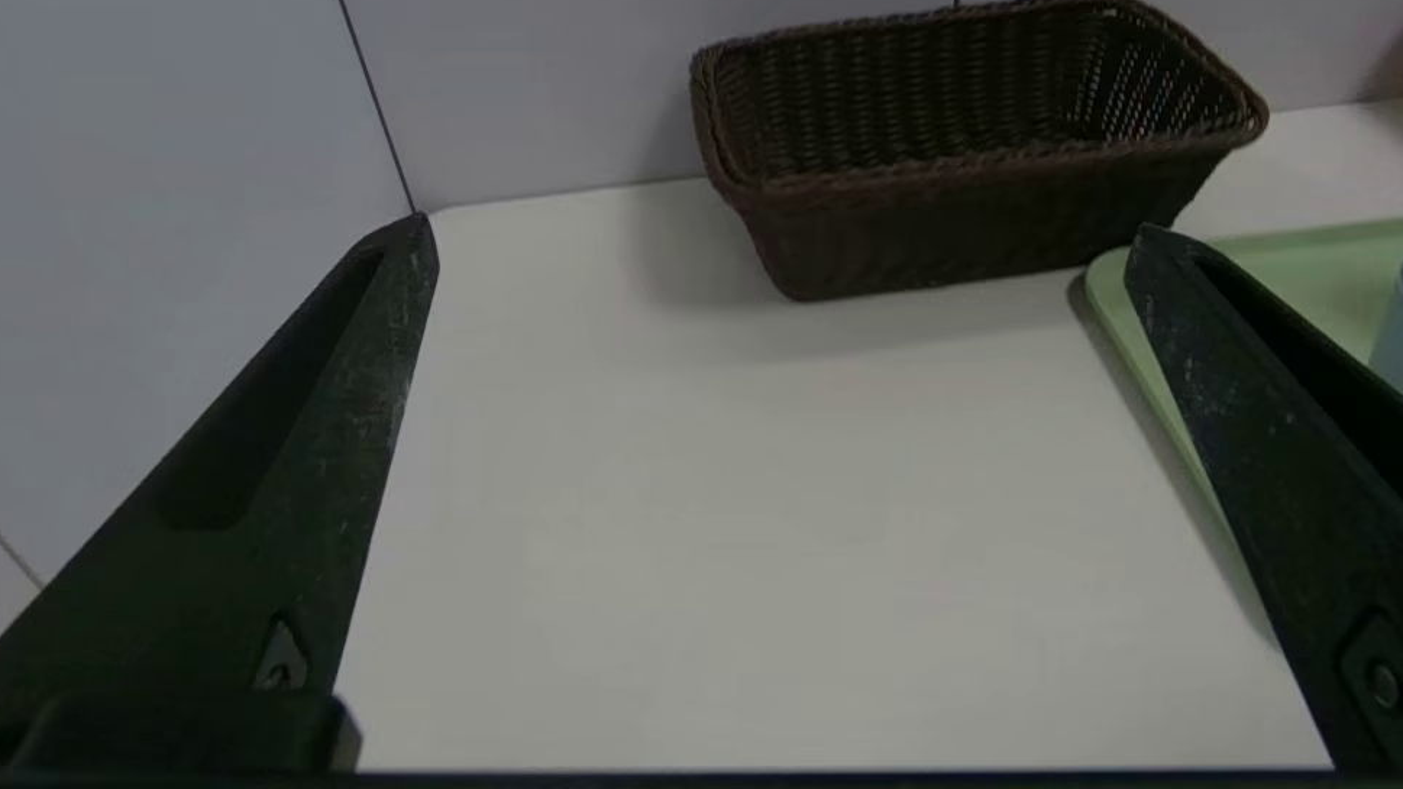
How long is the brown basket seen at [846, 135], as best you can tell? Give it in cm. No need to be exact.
It's about 29 centimetres long.
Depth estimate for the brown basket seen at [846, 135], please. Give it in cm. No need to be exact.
Looks like 64 centimetres.
